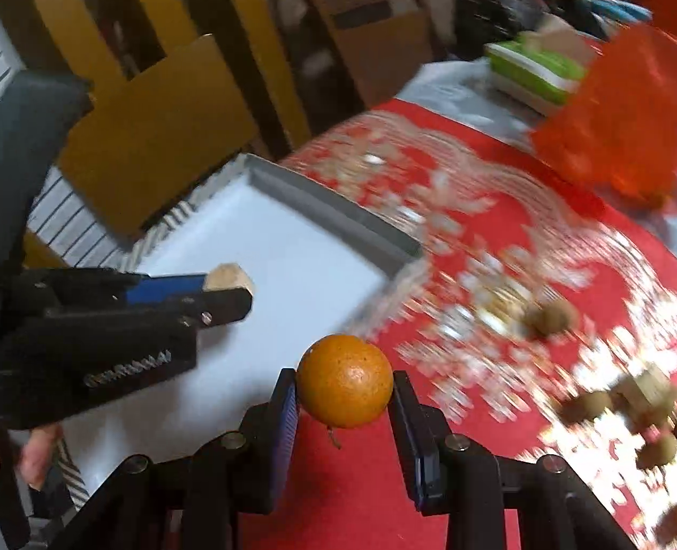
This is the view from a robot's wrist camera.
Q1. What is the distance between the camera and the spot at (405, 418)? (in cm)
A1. The spot at (405, 418) sits about 8.7 cm away.

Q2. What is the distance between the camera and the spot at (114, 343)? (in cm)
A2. The spot at (114, 343) sits about 7.7 cm away.

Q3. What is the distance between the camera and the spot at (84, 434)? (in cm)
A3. The spot at (84, 434) sits about 21.0 cm away.

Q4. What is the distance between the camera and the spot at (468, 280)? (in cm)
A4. The spot at (468, 280) sits about 22.5 cm away.

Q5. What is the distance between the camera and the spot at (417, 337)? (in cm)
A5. The spot at (417, 337) sits about 21.1 cm away.

